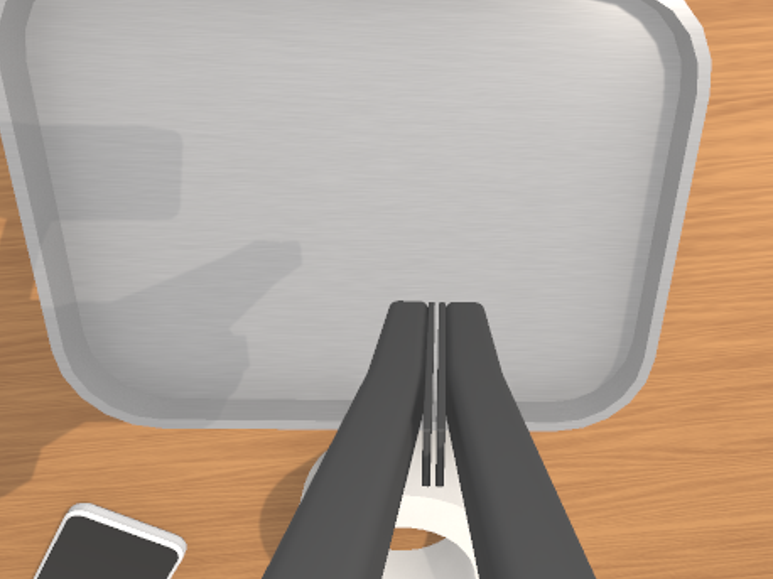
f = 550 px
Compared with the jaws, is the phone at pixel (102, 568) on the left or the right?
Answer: left
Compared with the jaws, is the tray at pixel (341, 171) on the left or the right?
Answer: left
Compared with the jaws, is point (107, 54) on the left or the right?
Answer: left
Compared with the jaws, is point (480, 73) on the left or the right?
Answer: right
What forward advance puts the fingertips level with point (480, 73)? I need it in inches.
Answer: 5.3 inches
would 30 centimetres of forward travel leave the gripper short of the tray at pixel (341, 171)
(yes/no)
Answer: no
